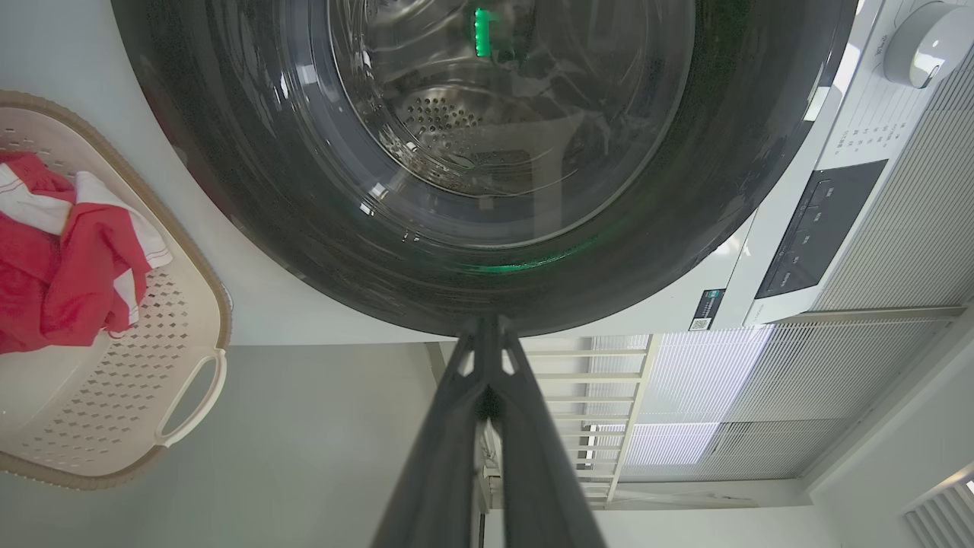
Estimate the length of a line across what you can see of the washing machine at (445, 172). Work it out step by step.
Real size ≈ 59.9 cm
Opposite edges: (189, 172), (889, 172)
Size in the image = 889 - 189 = 700 px
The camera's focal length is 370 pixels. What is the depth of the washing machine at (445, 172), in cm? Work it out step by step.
Depth = focal length · real size / size in the image = 370 · 59.9 / 700 = 31.7 cm
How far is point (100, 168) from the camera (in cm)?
31.0
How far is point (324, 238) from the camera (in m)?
0.34
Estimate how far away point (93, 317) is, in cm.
29.0
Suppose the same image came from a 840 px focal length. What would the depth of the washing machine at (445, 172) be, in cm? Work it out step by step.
Depth = focal length · real size / size in the image = 840 · 59.9 / 700 = 71.9 cm
